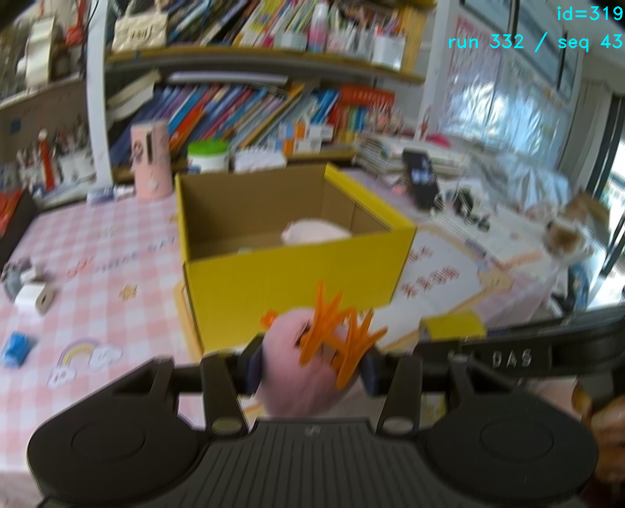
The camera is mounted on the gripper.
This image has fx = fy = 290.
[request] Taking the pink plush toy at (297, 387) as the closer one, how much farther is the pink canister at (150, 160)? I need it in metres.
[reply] Approx. 0.371 m
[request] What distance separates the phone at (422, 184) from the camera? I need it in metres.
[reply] Approx. 0.632 m
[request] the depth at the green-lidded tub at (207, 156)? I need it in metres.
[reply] Approx. 0.537 m
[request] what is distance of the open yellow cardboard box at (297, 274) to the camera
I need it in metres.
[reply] Approx. 0.267 m
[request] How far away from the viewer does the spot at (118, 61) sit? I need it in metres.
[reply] Approx. 0.403 m
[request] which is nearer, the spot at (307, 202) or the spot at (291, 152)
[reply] The spot at (307, 202)
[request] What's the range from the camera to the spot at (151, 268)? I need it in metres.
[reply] Approx. 0.373 m
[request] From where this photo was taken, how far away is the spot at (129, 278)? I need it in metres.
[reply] Approx. 0.349 m
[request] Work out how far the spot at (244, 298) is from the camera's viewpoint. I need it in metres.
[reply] Approx. 0.257 m
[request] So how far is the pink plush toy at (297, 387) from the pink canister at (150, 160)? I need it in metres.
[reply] Approx. 0.555 m
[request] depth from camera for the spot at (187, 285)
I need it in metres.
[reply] Approx. 0.224 m
